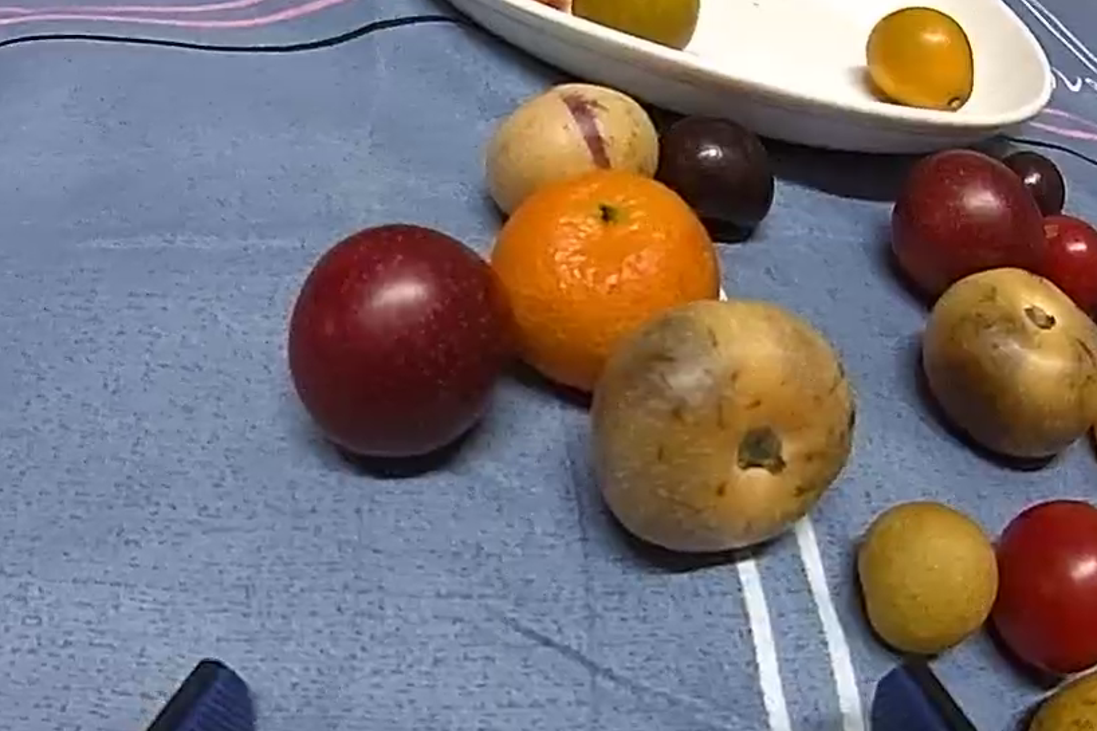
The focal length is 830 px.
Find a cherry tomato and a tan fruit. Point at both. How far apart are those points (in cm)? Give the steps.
Cherry tomato: pixel (1068, 582), depth: about 12.3 cm
Tan fruit: pixel (726, 407), depth: about 12.1 cm
Difference in the image plane: about 7.1 cm
Depth difference = 12.3 - 12.1 = 0.2 cm
Total distance = sqrt(difference in the image plane^2 + depth difference^2) = sqrt(7.1^2 + 0.2^2) = 7.1 cm
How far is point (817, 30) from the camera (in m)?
0.283
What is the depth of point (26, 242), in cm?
16.5
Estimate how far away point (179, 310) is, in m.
0.159
